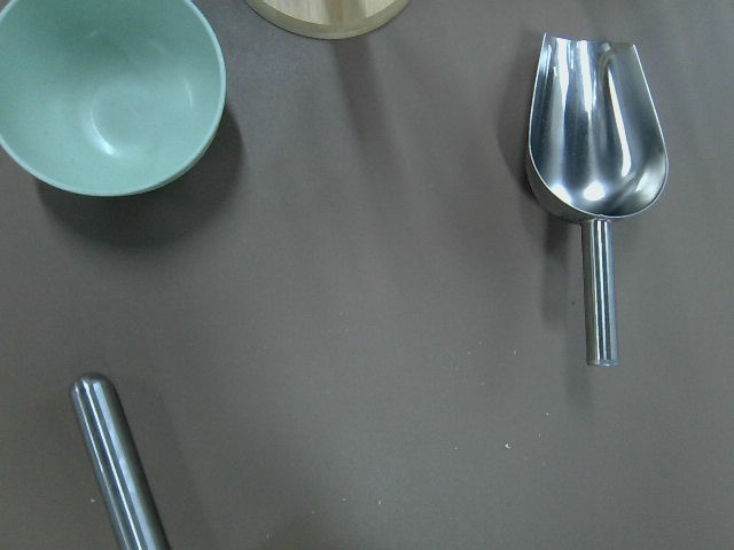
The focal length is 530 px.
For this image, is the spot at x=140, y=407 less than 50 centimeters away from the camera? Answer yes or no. Yes.
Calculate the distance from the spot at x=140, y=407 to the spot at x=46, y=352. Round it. Approximately 7 centimeters.
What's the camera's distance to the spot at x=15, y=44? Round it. Approximately 30 centimeters.
